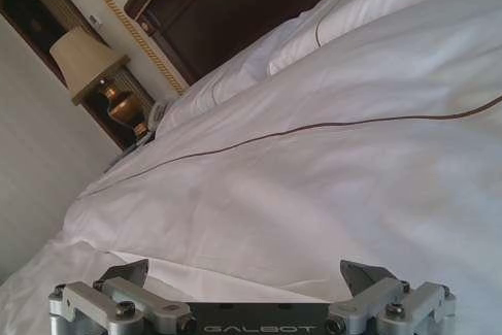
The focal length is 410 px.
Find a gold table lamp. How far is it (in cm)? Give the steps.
Pixel: (90, 64)
Endpoints: (50, 48), (142, 106)
Span in the image = √((142 − 50)² + (106 − 48)²) = 109 px
Physical span ≈ 60.4 cm
Depth = focal length × physical span / span in the image = 410 × 60.4 / 109 = 227.2 cm
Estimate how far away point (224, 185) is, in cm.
45.0
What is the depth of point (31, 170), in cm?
331.6
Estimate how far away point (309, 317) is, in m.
0.129
